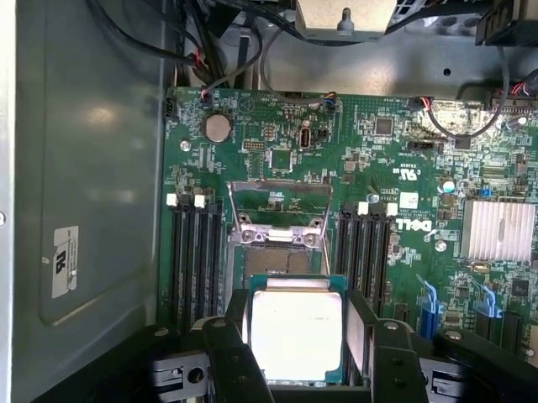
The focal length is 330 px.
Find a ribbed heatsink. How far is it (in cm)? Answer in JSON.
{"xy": [498, 228], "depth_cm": 22.9}
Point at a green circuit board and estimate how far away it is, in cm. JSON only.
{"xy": [374, 147], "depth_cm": 24.2}
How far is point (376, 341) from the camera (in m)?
0.095
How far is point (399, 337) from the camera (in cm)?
9.8
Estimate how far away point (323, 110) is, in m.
0.242
